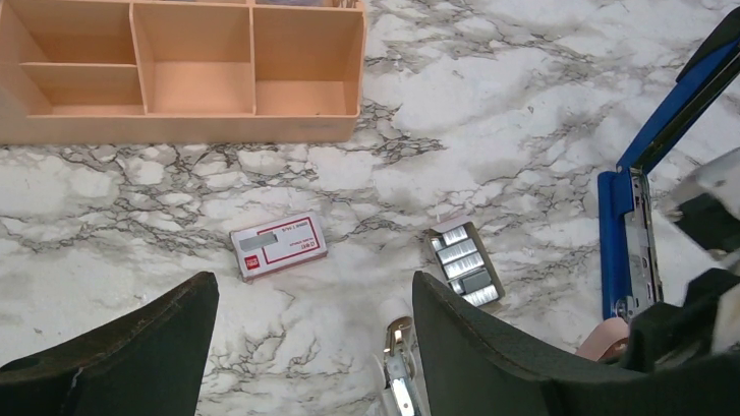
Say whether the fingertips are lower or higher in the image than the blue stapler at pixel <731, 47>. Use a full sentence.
In the image, the fingertips appear lower than the blue stapler at pixel <731, 47>.
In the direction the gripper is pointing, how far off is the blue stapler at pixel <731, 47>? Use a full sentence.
The along-axis distance from the fingertips to the blue stapler at pixel <731, 47> works out to 21.5cm.
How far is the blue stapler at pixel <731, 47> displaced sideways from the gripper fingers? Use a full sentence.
The lateral move that lines the hand up with the blue stapler at pixel <731, 47> is 29.3cm right.
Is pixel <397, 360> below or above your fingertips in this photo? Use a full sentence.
Pixel <397, 360> appears below the fingertips in the photo.
